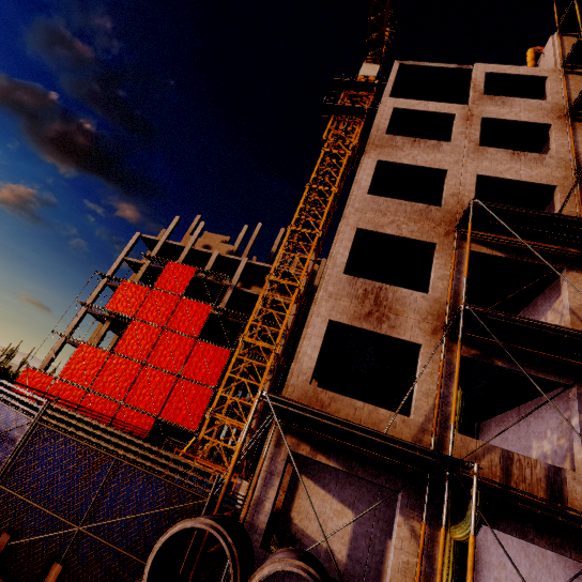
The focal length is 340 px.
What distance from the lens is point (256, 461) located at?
38.5 m

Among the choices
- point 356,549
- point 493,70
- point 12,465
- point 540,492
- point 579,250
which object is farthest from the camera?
point 493,70

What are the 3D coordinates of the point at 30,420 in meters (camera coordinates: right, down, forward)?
(-5.40, 2.67, 7.10)

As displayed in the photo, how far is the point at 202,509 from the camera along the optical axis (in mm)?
6055

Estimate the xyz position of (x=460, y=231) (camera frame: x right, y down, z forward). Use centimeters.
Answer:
(603, -215, 1226)

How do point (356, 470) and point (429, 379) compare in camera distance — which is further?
point (429, 379)

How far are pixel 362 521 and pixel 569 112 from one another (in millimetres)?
19945

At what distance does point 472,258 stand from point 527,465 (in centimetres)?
710

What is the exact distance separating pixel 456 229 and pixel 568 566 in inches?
381

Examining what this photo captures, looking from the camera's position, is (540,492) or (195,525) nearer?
(195,525)

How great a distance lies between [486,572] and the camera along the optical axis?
1310 centimetres

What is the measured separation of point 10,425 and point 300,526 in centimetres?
1254

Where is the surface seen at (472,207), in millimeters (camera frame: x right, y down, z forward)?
(5724, -2686, 10848)

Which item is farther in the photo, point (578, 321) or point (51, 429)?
point (578, 321)

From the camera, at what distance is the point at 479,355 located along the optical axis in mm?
10306

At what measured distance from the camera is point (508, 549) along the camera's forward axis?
11995mm

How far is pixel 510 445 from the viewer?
1336cm

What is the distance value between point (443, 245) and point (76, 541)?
1256cm

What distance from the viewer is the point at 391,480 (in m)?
8.92

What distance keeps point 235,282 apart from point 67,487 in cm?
3470

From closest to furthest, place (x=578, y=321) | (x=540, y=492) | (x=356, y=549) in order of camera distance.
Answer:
(x=540, y=492)
(x=578, y=321)
(x=356, y=549)

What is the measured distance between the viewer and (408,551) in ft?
27.0

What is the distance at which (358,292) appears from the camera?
11621mm
